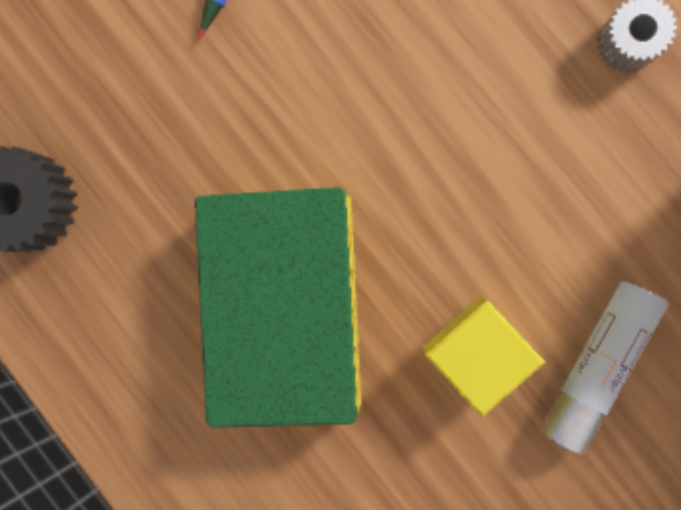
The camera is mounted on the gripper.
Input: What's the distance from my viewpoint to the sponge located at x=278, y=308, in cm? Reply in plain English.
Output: The distance from the camera to the sponge located at x=278, y=308 is 26.2 centimetres.
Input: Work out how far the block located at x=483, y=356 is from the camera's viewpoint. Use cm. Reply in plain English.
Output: The z-distance from the camera to the block located at x=483, y=356 is 25.9 centimetres.
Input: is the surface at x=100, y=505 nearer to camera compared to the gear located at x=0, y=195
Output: Nope.
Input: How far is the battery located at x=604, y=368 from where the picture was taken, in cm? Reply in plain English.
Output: The battery located at x=604, y=368 lies at roughly 26.7 centimetres from the camera.
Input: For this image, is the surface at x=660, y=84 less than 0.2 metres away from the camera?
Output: Nope.
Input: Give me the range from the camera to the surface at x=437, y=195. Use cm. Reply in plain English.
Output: The surface at x=437, y=195 appears at a camera distance of 29.1 centimetres.
